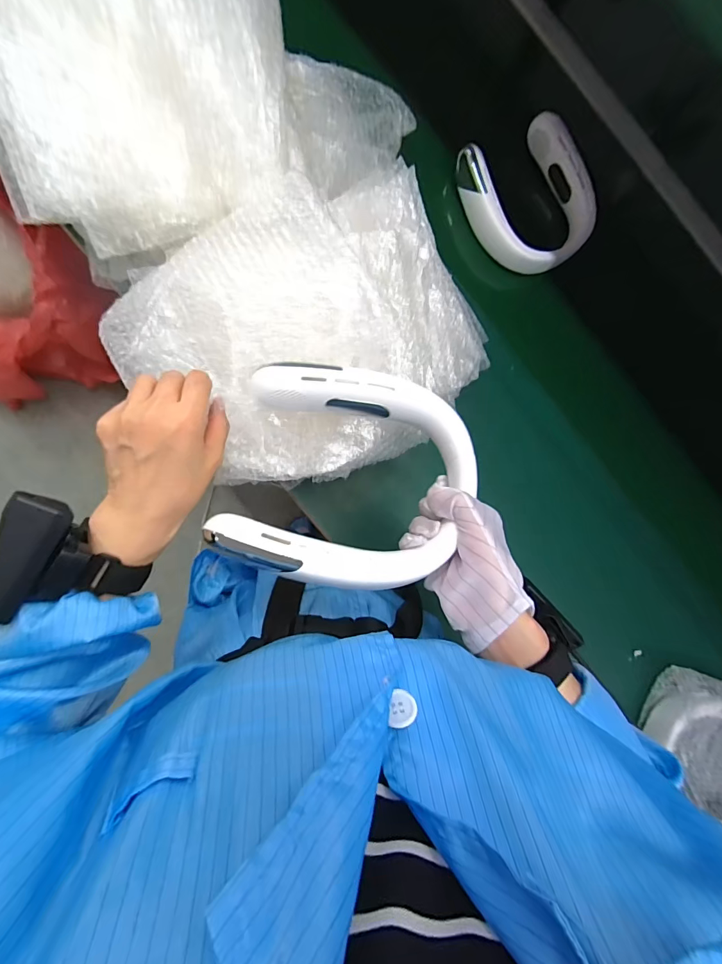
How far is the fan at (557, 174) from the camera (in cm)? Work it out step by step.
Edges: (472, 143), (529, 275)
Physical size ≈ 21.0 cm
Apparent size = √((529 - 472)² + (275 - 143)²) = 144 px
Focal length ≈ 390 px
Distance = focal length · physical size / apparent size = 390 · 21.0 / 144 = 56.9 cm
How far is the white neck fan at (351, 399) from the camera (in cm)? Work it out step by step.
Edges: (253, 392), (477, 465)
Physical size ≈ 19.6 cm
Apparent size = √((477 - 253)² + (465 - 392)²) = 236 px
Distance = focal length · physical size / apparent size = 390 · 19.6 / 236 = 32.4 cm
